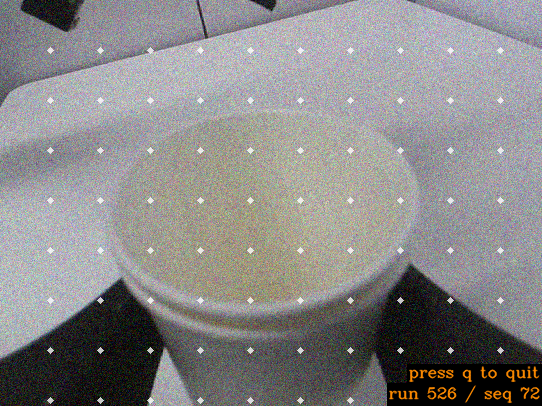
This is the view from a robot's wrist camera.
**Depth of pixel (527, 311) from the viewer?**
Roughly 207 mm from the viewpoint.

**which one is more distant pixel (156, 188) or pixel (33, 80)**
It's pixel (33, 80).

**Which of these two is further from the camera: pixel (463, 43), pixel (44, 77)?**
Pixel (44, 77), it's more distant.

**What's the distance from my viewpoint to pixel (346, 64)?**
That's 507 mm.

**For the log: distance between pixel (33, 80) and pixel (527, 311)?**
My estimate is 709 mm.

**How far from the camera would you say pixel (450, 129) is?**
351 mm from the camera.

